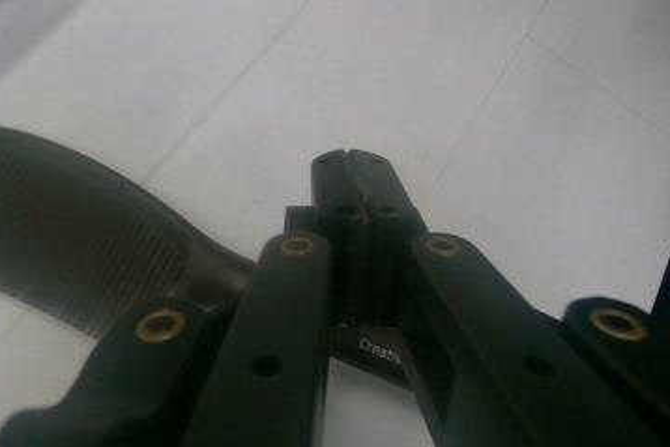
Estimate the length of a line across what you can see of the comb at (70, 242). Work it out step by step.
True size ≈ 5.1 cm
Endpoints: (40, 310), (104, 169)
Size in the image = √((104 - 40)² + (310 - 169)²) = 155 px
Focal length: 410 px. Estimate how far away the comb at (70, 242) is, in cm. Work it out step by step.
Distance from the camera = focal length × true size / size in the image = 410 × 5.1 / 155 = 13.5 cm
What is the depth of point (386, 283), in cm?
8.7
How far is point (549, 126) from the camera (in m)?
0.188
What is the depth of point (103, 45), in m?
0.160
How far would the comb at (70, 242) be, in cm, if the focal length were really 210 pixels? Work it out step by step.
Distance from the camera = focal length × true size / size in the image = 210 × 5.1 / 155 = 6.9 cm
